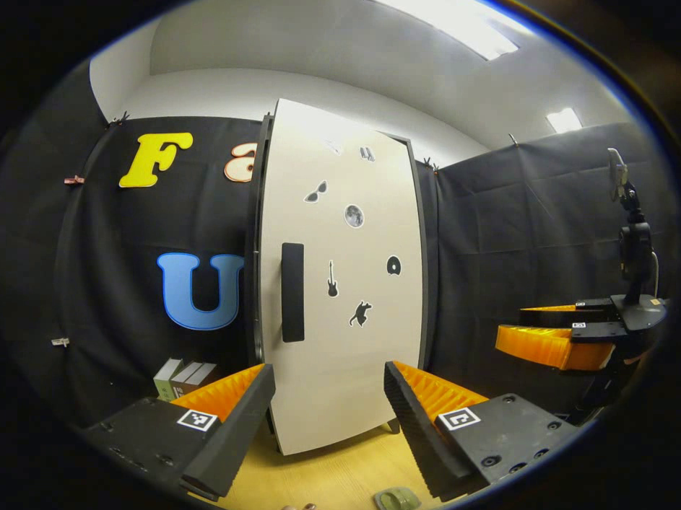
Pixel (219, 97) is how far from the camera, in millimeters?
863 mm

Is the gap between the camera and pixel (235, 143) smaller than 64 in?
yes

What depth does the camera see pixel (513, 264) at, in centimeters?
84.4 cm

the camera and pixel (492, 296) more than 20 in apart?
yes

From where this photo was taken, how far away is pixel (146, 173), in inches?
25.3 in

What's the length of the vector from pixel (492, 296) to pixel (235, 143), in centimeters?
144.9 cm

